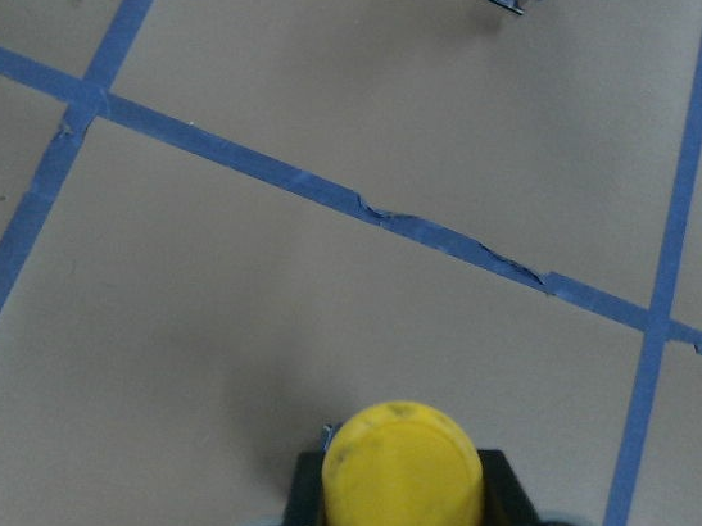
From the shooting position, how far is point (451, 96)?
244mm

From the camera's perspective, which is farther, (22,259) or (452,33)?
(452,33)

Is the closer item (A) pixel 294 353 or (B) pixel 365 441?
(B) pixel 365 441

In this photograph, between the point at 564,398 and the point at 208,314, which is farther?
the point at 564,398

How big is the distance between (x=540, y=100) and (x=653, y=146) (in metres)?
0.06

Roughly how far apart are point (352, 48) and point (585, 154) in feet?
0.35

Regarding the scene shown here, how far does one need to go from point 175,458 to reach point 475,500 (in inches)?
4.29

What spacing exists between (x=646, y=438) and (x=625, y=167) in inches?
4.42

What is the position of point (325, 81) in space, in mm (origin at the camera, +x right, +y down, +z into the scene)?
(-10, -71, 234)

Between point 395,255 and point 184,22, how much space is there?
119 mm

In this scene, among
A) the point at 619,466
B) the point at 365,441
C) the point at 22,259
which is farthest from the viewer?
the point at 619,466

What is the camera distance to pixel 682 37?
27.1 cm

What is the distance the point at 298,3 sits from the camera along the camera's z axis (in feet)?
0.78

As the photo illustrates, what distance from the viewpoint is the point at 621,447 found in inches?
9.13

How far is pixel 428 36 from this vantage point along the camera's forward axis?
0.25 meters

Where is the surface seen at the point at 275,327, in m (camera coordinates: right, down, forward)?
(-0.027, 0.023, 0.214)

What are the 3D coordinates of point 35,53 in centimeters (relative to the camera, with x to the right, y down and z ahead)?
(-11.3, -7.5, 21.5)

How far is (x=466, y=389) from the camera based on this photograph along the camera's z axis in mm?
224

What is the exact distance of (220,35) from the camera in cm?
22.9

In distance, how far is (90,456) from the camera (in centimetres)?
19.5

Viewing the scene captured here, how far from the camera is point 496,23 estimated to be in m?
0.25

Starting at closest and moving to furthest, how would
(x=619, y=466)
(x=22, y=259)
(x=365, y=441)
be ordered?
(x=365, y=441), (x=22, y=259), (x=619, y=466)

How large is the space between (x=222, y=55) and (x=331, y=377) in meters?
0.13
